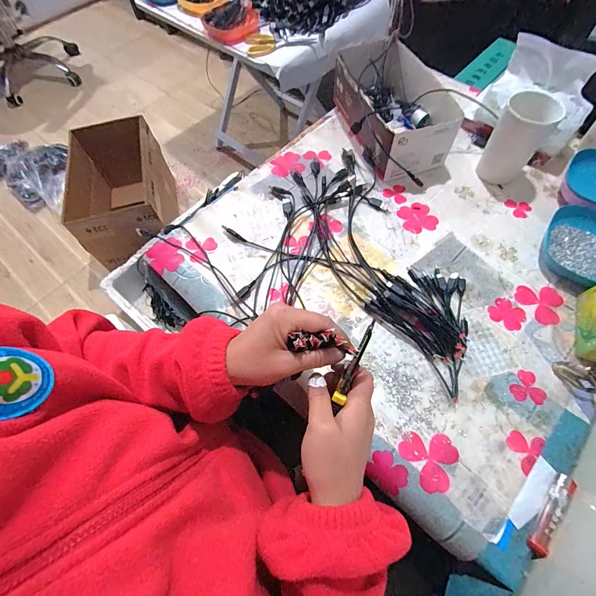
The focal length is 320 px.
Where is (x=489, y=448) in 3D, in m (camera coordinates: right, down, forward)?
(0.222, 0.174, 0.368)

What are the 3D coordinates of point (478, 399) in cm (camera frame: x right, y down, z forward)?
(22.3, 12.6, 39.3)

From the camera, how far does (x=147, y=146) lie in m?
1.06

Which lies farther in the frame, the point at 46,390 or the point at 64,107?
the point at 64,107

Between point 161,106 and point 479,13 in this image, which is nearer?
point 479,13

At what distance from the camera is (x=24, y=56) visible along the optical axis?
1546 mm

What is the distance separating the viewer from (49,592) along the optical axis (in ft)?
0.53

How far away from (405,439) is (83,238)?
39.42 inches

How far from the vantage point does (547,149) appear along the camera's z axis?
1.742 feet

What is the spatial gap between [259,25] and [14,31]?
6.381 ft

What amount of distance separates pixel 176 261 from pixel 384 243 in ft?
1.09

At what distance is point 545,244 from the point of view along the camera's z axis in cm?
48.8

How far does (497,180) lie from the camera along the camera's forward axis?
0.54m

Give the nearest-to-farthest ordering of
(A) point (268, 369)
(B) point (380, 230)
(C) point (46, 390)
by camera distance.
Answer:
(C) point (46, 390)
(A) point (268, 369)
(B) point (380, 230)

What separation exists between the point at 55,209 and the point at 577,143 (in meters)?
1.59

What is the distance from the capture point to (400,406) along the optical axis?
0.39 meters

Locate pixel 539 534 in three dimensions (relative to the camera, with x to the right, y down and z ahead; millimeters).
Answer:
(248, 243, 326)

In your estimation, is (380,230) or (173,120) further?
(173,120)

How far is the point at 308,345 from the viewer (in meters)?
0.30

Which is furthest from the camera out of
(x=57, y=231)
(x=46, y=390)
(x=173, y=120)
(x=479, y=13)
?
(x=173, y=120)

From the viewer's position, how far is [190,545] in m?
0.22

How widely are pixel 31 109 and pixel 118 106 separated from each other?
21.58 inches

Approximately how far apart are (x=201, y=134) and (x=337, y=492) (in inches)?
60.90
